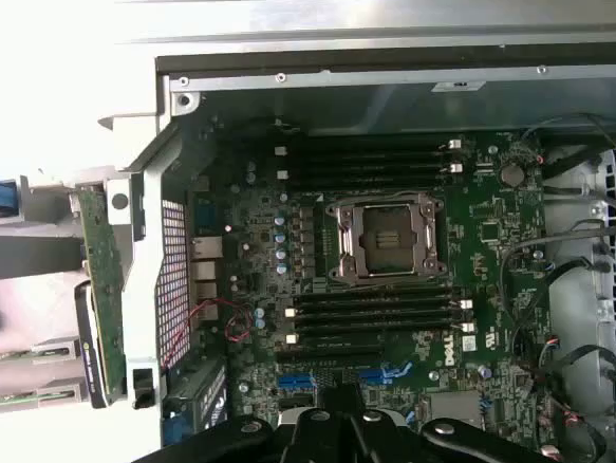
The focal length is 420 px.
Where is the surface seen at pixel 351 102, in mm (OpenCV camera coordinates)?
(28, -85, 272)

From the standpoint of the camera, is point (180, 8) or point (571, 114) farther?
point (180, 8)

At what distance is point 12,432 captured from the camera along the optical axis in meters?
0.374

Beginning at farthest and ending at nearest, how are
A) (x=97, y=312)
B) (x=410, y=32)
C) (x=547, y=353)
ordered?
(x=410, y=32) > (x=547, y=353) > (x=97, y=312)

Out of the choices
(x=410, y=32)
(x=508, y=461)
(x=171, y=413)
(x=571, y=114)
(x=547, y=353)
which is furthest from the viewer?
(x=410, y=32)

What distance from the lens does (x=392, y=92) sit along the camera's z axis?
260mm

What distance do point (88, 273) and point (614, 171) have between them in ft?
1.453

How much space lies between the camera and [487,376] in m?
0.355

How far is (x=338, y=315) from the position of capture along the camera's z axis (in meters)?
0.359

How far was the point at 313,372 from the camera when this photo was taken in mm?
359

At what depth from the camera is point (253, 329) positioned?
14.21 inches

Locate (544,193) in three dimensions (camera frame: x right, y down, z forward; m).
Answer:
(0.218, -0.035, 0.377)

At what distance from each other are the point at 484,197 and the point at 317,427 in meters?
0.316

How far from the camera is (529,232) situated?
36.4 cm

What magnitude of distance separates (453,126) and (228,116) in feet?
0.620

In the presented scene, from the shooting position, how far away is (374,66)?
0.708 ft

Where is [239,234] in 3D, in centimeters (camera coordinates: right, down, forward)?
(-5.9, 0.2, 36.2)

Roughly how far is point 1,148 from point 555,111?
1.564 ft

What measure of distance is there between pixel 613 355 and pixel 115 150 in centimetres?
42.8

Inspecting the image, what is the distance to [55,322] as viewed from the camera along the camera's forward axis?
1.203ft

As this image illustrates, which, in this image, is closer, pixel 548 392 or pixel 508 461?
pixel 508 461

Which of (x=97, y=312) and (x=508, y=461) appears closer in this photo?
(x=508, y=461)

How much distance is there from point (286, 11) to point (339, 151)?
146 mm
